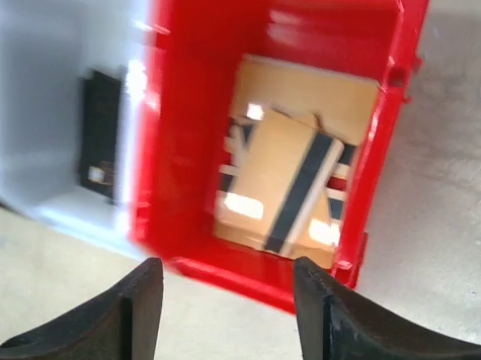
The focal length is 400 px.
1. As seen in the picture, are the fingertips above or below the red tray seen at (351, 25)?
below
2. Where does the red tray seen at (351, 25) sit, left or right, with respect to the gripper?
right
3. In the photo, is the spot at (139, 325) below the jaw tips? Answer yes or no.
yes
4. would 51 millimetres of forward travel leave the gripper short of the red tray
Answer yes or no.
yes
